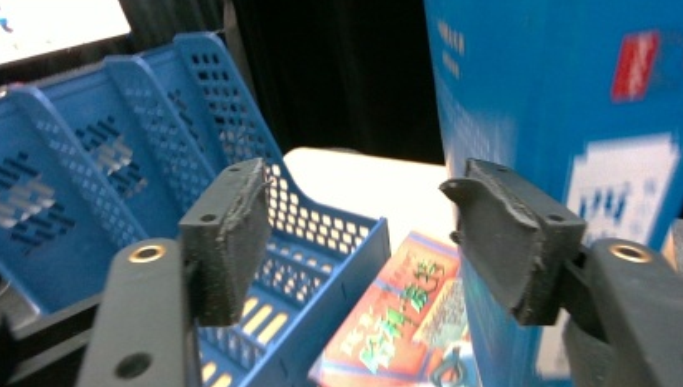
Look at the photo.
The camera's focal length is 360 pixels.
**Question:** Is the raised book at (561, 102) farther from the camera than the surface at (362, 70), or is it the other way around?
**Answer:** The surface at (362, 70).

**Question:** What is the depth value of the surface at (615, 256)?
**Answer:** About 67 mm.

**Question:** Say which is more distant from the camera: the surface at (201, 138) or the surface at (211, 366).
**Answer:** The surface at (201, 138).

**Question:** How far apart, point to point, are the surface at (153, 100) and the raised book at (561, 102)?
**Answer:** About 342 mm.

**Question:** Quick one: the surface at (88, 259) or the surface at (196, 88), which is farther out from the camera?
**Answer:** The surface at (196, 88).

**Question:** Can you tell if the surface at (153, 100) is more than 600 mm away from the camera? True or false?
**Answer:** False.

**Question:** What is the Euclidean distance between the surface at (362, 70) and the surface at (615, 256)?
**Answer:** About 1352 mm.

